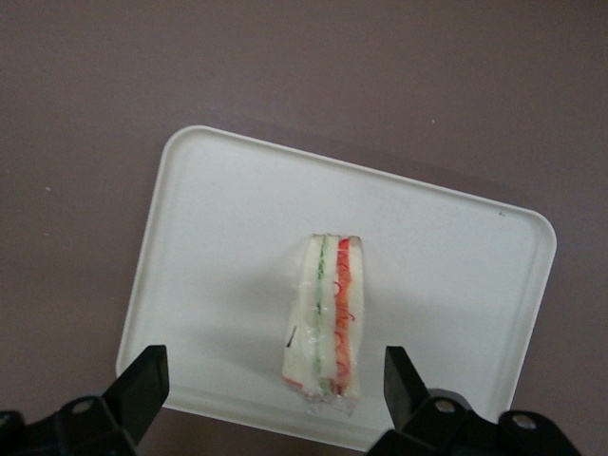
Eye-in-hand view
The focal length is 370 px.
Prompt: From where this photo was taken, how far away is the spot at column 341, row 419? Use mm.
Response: 362

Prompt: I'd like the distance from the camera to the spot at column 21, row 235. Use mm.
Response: 345

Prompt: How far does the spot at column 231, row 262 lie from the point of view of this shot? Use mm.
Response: 349

